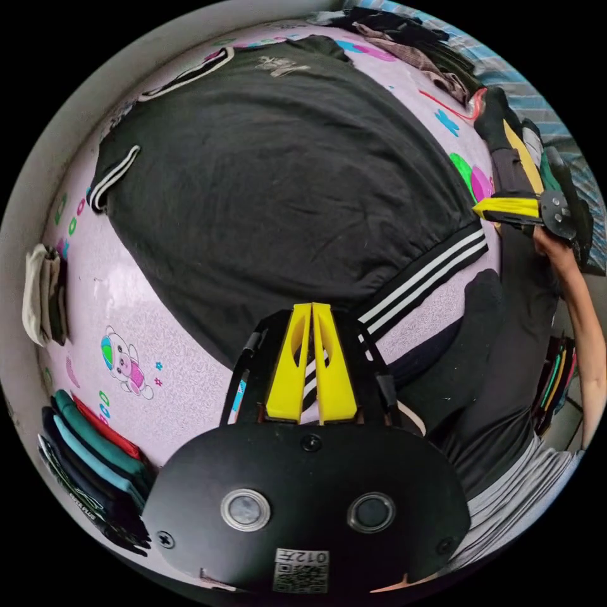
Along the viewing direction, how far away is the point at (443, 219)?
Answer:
I'd estimate 9.3 in.
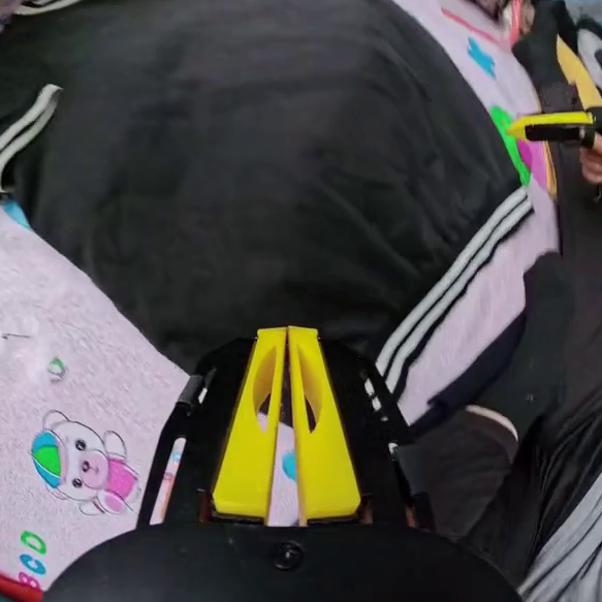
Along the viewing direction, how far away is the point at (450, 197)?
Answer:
I'd estimate 14.6 in.
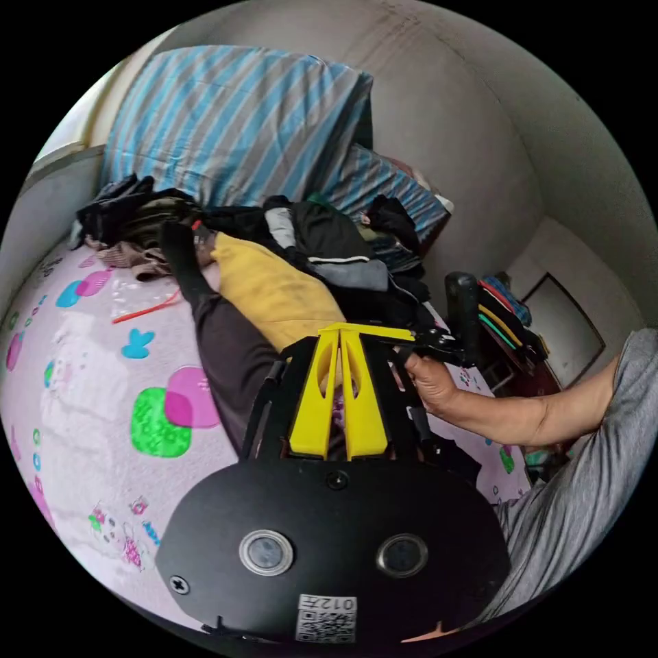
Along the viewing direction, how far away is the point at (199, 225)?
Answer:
I'd estimate 22.6 in.
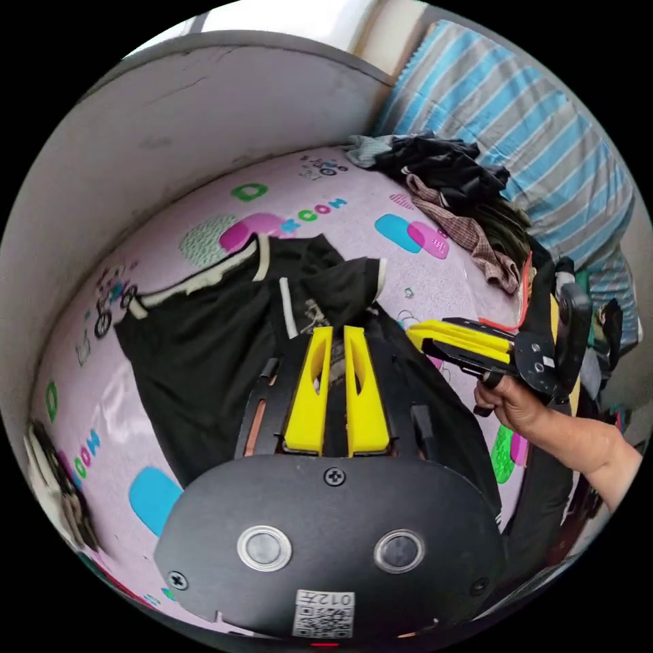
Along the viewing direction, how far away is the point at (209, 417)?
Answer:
I'd estimate 9.0 in.
